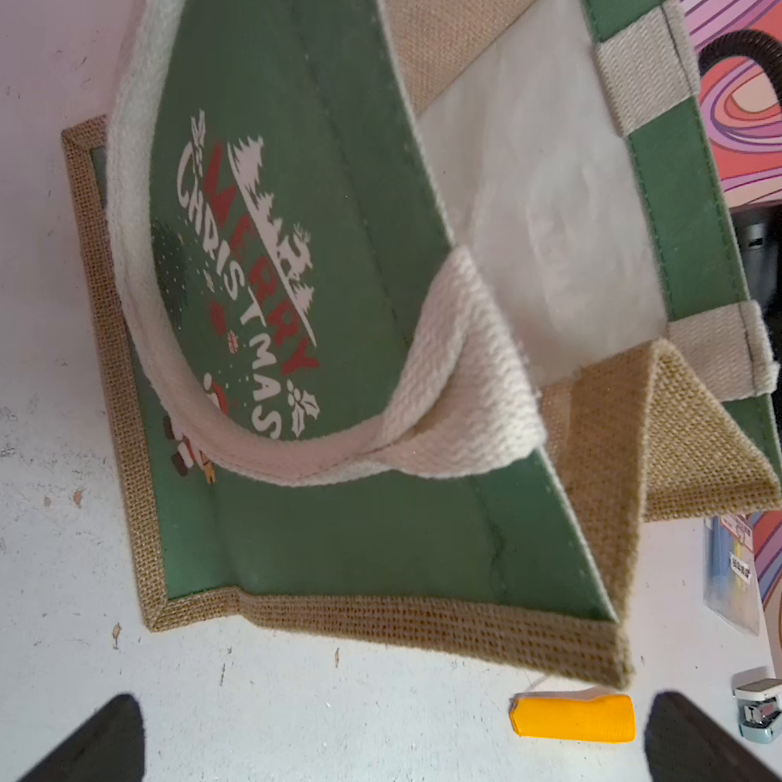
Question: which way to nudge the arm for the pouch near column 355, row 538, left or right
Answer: left

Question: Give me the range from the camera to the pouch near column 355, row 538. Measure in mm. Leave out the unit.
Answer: 152

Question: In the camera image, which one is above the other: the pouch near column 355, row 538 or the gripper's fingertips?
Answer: the pouch near column 355, row 538

